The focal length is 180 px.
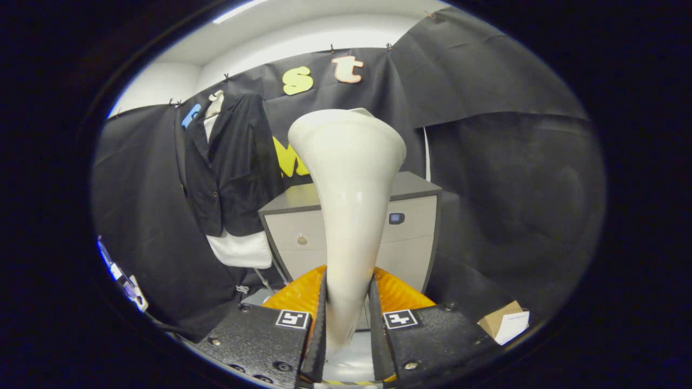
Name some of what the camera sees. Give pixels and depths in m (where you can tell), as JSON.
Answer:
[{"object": "black jacket", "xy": [230, 162], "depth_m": 0.518}, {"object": "small brown cardboard box", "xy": [505, 321]}, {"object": "white shirt", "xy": [240, 249], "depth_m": 0.581}, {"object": "garment steamer", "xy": [348, 178]}, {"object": "cabinet", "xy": [411, 215], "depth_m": 0.484}]

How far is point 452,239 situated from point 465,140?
0.617 meters

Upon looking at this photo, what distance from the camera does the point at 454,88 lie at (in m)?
0.477

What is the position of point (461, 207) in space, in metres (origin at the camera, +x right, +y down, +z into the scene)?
(0.557, 0.035, 0.760)

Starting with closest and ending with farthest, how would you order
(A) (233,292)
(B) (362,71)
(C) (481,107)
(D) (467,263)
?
(C) (481,107), (D) (467,263), (B) (362,71), (A) (233,292)

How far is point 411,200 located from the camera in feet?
1.531

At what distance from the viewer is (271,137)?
581 mm

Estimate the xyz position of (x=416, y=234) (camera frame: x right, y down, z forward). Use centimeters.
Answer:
(20.2, 11.4, 50.7)

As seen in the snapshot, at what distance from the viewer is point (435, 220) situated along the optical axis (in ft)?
1.599

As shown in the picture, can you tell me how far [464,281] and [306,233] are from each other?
90.8 centimetres

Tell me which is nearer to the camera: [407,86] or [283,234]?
[283,234]

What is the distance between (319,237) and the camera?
0.511 metres

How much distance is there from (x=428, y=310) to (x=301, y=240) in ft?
1.615

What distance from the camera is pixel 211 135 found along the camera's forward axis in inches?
18.59

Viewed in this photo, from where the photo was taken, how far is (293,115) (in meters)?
0.899

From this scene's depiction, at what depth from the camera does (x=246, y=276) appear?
3.595 ft

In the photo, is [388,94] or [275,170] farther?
[388,94]

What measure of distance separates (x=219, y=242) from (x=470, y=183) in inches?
44.57
